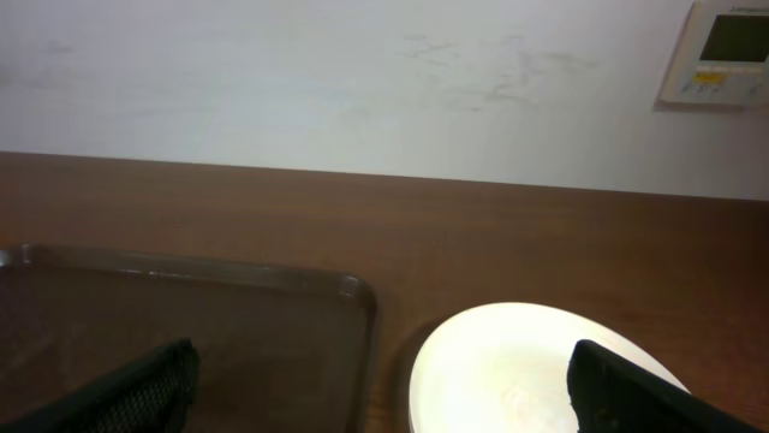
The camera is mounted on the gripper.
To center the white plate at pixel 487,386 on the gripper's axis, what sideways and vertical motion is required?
3.0 inches right and 6.3 inches down
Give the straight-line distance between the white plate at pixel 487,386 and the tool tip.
8.8 inches
